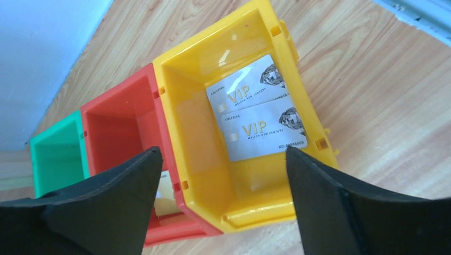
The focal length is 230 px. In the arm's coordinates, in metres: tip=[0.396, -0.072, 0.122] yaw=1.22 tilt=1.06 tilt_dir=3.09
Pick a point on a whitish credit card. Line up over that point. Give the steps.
Whitish credit card: pixel (262, 127)
Where the gripper would land: (264, 153)
Error right in the picture ≈ -0.002 m
Error up in the picture ≈ 0.027 m
Picture right, in the arm's axes = (cos(yaw), sin(yaw)) = (cos(1.22), sin(1.22)) = (0.344, 0.939)
Picture up, in the arm's axes = (-sin(yaw), cos(yaw)) = (-0.939, 0.344)
Move = error right * picture right + error up * picture up = -0.002 * (0.344, 0.939) + 0.027 * (-0.939, 0.344) = (-0.026, 0.007) m
Goal = tip + move = (0.396, -0.072) + (-0.026, 0.007) = (0.370, -0.065) m
Length of the move = sqrt((-0.026)^2 + 0.007^2) = 0.027 m
Lined up before the move (within 0.02 m)? 0.027 >= 0.02, so no
